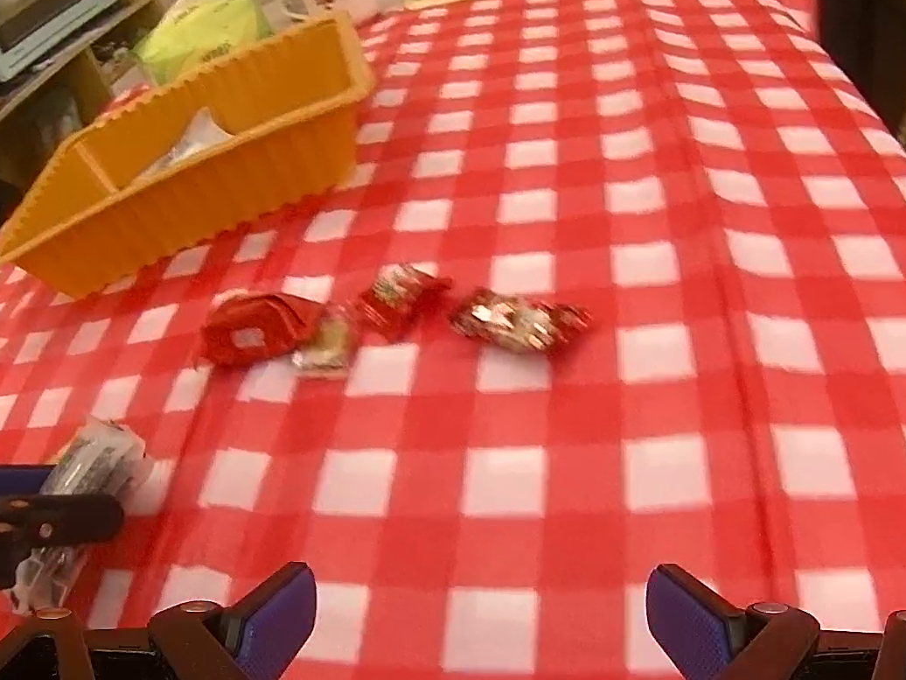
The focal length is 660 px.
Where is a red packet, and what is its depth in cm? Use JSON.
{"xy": [252, 327], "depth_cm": 28.4}
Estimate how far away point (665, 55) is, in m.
0.414
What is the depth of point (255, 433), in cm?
26.7
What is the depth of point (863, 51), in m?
0.865
